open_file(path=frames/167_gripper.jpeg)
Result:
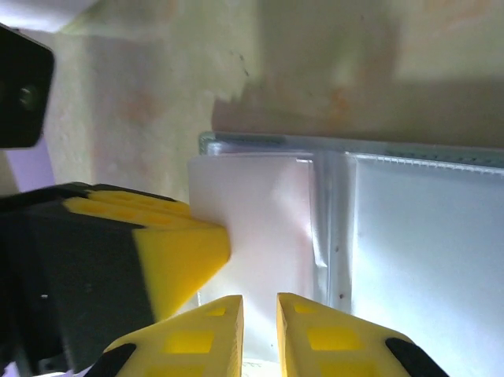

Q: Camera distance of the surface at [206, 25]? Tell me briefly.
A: Somewhere near 0.151m.
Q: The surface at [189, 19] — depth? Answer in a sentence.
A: Its depth is about 0.160m.
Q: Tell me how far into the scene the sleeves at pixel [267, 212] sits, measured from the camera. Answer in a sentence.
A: It's 0.120m away.
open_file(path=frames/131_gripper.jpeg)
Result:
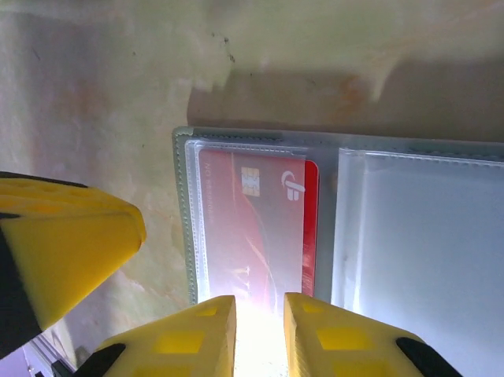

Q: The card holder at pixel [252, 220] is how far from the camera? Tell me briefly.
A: Looks like 0.122m.
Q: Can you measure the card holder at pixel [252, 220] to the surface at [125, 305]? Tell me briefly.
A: Around 0.179m.
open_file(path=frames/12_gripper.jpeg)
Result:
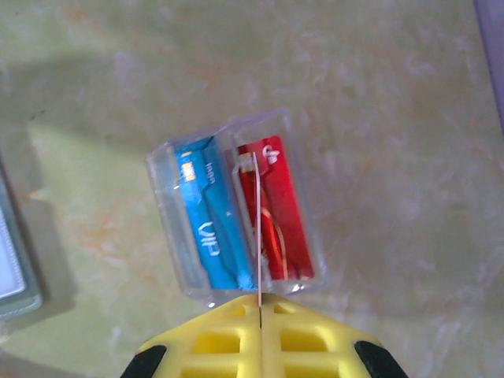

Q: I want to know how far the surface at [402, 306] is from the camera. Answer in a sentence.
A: It's roughly 0.258m from the lens.
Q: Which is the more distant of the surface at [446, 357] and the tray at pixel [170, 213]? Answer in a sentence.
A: The surface at [446, 357] is further away.
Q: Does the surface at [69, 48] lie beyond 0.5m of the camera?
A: no
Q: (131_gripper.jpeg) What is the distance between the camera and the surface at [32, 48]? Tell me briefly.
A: Looks like 0.227m.
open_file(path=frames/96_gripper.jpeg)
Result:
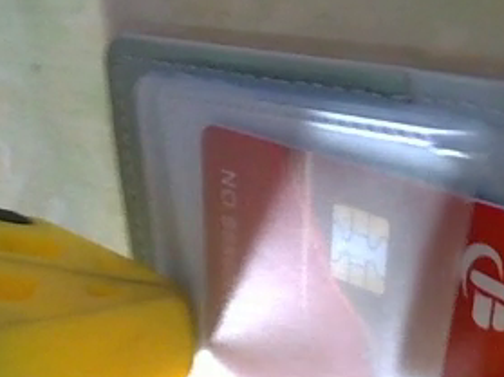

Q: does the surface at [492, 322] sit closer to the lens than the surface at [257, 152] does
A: yes
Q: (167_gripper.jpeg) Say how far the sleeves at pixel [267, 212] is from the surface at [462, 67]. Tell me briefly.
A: 0.076m
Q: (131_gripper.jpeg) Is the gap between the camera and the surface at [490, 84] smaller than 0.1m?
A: yes
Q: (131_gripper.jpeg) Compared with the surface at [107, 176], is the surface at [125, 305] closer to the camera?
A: no
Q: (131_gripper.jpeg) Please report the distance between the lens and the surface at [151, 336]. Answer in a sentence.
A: It's roughly 0.067m from the lens.
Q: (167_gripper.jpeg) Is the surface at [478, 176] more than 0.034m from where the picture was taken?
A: yes
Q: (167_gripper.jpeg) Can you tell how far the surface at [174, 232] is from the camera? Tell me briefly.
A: About 0.107m.
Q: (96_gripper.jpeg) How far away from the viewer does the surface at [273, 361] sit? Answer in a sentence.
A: It's 0.108m away.
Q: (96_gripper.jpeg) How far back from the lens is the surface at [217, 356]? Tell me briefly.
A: Close to 0.120m.
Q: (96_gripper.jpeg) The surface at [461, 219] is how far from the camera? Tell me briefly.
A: Roughly 0.078m from the viewpoint.
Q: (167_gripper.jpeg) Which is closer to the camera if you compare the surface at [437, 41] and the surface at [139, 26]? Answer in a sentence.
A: The surface at [437, 41] is nearer the lens.
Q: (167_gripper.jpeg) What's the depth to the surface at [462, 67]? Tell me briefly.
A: 0.081m from the camera.
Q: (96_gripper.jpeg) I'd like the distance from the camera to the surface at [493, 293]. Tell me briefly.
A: Estimated at 0.077m.
